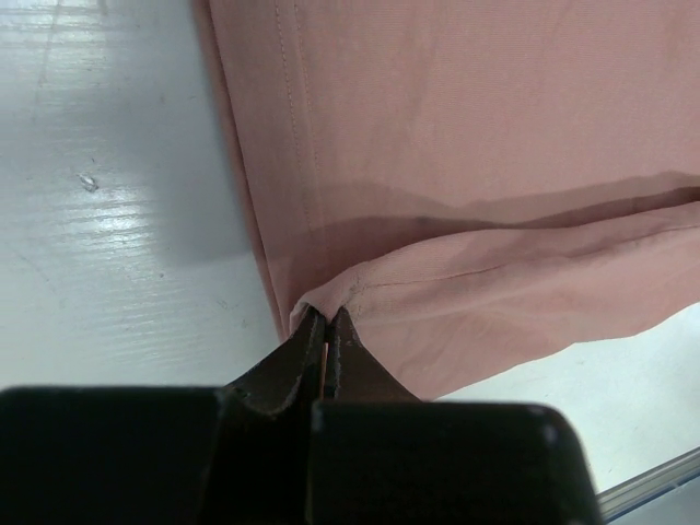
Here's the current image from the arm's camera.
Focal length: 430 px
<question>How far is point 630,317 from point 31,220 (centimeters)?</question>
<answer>about 33.0 cm</answer>
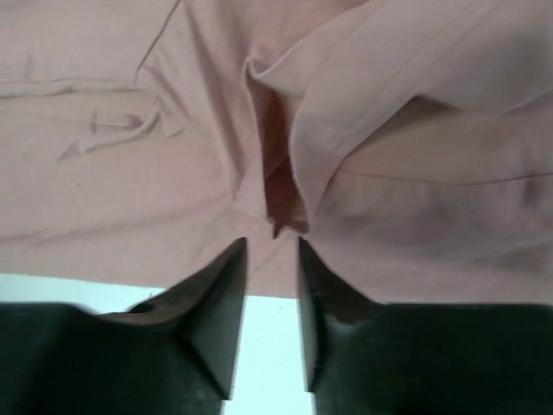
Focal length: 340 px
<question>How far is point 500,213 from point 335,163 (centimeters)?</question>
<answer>about 8.0 cm</answer>
